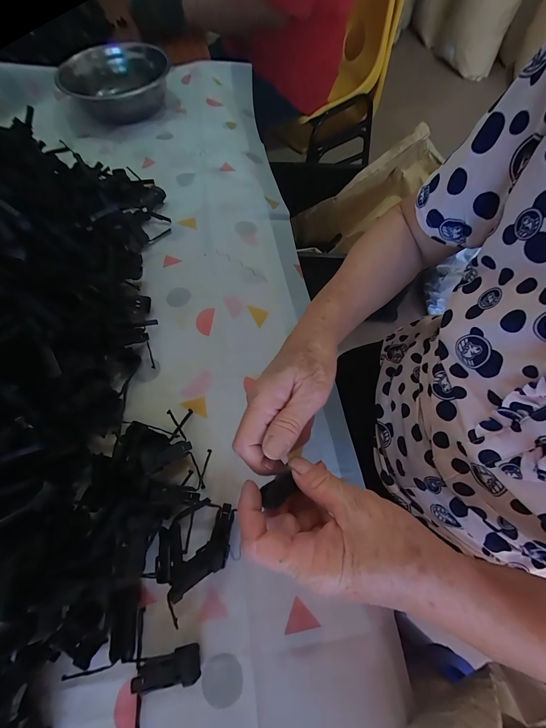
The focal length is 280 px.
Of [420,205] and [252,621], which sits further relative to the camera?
[420,205]

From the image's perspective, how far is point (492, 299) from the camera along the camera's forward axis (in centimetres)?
23.5

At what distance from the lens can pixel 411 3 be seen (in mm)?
1465

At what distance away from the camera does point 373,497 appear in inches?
7.14

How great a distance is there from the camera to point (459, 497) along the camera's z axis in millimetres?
276

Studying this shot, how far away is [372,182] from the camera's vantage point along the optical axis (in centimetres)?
89.8

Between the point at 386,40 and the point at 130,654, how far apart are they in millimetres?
1338

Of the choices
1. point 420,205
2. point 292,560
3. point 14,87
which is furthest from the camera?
point 14,87

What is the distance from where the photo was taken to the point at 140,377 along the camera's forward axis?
1.088ft

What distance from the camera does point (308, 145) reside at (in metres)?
0.921

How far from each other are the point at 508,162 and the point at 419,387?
0.679 feet

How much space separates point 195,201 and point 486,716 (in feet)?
2.043

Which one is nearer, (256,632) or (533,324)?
(533,324)

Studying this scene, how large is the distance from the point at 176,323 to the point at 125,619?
0.292 m

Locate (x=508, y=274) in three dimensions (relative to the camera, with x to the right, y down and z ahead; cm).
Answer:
(18.6, -7.1, 22.4)

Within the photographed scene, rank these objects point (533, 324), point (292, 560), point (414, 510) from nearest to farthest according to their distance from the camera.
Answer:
point (292, 560) → point (533, 324) → point (414, 510)

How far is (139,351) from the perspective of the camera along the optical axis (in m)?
0.344

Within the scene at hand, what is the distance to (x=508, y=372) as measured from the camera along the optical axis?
21.5 cm

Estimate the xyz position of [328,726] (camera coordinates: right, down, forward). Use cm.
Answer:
(4.1, 26.8, 21.0)

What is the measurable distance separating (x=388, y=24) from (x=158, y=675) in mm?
1344

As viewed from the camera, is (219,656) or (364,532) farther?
(219,656)

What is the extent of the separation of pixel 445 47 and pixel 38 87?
1.993 metres

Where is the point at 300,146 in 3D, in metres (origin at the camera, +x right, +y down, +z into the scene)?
(0.091, -0.731, 0.957)
